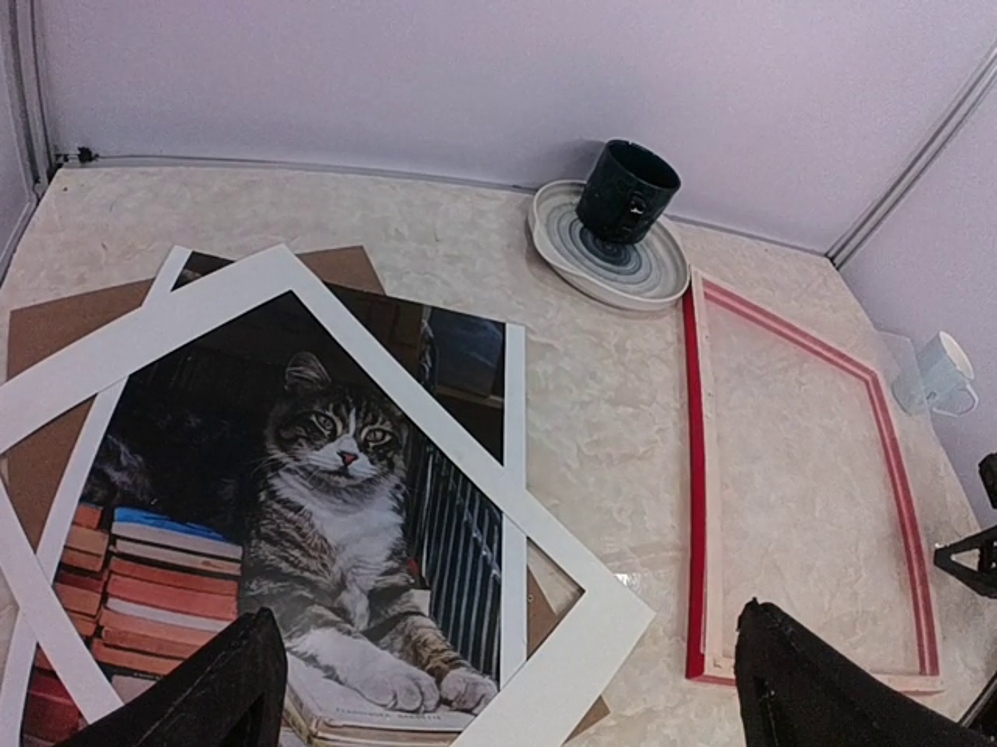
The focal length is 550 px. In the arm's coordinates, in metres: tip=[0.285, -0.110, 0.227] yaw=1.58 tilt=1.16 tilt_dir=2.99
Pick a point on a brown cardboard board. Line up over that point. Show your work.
Brown cardboard board: pixel (42, 327)
Spot straight below the gripper: (371, 708)
Offset right in the image ≈ -0.277 m
Offset up in the image ≈ 0.203 m
Image right, in the arm's axes = (cos(yaw), sin(yaw)) = (cos(1.58), sin(1.58)) = (-0.009, 1.000)
Image up, in the arm's axes = (-sin(yaw), cos(yaw)) = (-1.000, -0.009)
Move = offset right · image right + offset up · image up = -0.277 · (-0.009, 1.000) + 0.203 · (-1.000, -0.009) = (-0.201, -0.279) m
Target = tip + move = (0.285, -0.110) + (-0.201, -0.279) = (0.084, -0.389) m
Distance to move = √((-0.201)² + (-0.279)²) = 0.344 m
Lined up before moving (within 0.02 m)? 0.344 ≥ 0.02, so no
